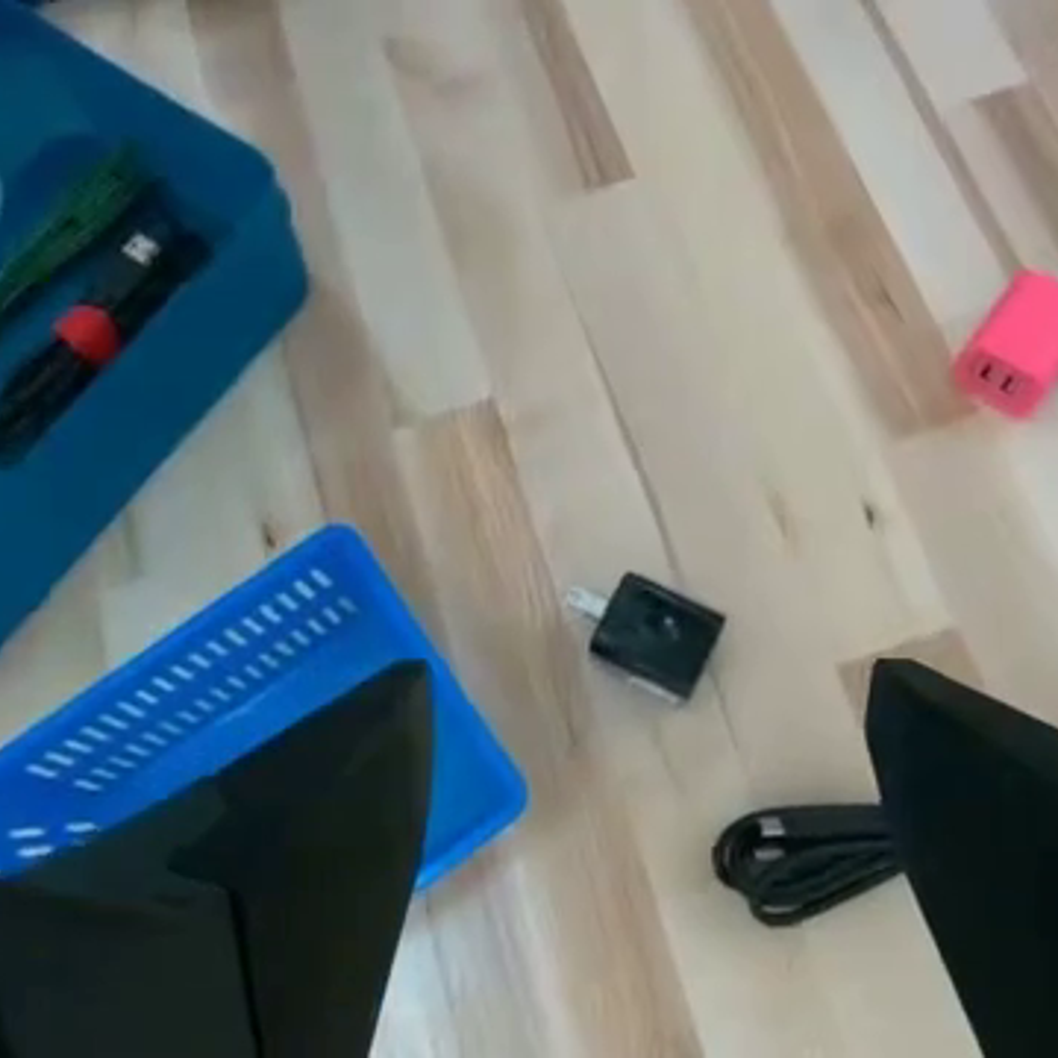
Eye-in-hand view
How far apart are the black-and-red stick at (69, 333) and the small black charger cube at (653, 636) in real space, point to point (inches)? ~10.5 inches
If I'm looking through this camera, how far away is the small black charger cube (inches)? ~12.6 inches
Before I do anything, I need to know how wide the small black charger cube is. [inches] ~1.2 inches
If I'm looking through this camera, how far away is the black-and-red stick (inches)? ~15.1 inches
